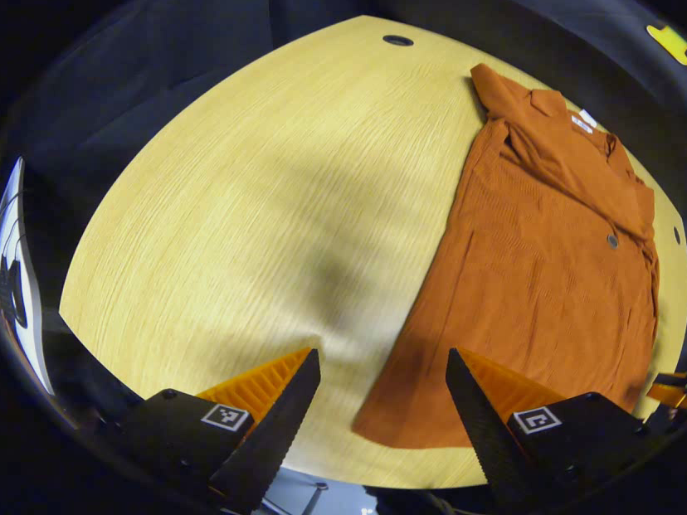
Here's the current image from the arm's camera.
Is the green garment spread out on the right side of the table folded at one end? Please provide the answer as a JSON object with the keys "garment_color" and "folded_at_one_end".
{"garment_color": "orange-brown, not green", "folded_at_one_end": true}

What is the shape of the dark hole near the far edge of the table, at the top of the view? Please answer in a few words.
Round, appearing oval

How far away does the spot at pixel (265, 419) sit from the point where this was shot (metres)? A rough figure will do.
about 0.08 m

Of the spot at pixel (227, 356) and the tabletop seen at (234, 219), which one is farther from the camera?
the tabletop seen at (234, 219)

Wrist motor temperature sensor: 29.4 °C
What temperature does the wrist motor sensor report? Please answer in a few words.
29.4 °C

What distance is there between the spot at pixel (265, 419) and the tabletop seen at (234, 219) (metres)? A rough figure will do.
about 0.19 m

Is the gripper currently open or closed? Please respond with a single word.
Open

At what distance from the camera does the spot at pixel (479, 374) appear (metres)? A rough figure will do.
about 0.10 m

